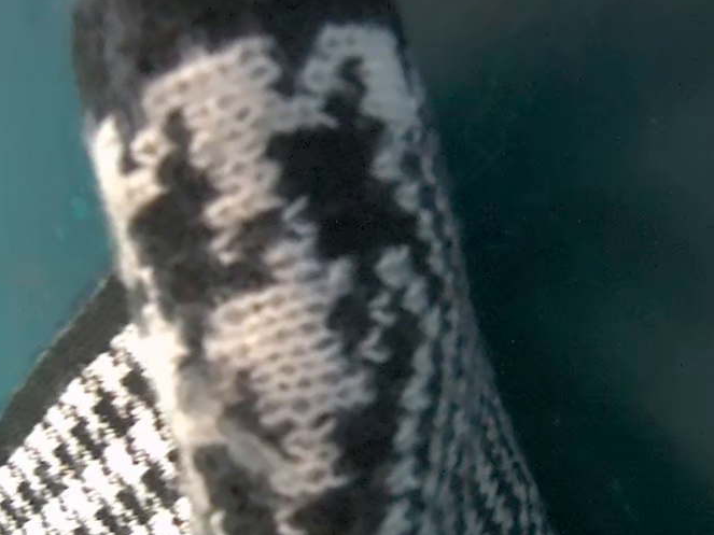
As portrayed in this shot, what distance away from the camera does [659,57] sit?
14.4 centimetres

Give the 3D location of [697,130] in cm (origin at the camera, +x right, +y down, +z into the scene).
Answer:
(6.3, -2.2, 14.3)

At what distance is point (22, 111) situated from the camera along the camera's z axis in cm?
24.1

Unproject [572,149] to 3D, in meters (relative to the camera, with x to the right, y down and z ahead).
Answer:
(0.043, -0.021, 0.155)

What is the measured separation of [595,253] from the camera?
15.7cm

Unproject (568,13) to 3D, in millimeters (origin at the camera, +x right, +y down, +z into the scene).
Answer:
(40, -44, 151)

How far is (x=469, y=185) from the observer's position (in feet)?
0.552

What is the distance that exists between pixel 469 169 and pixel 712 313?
0.057 m

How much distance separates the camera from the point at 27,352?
0.272 m

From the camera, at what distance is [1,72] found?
24.2 centimetres

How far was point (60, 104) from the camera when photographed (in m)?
0.230

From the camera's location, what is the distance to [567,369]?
0.539ft

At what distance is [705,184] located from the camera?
14.4 cm

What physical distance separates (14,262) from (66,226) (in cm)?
3.6
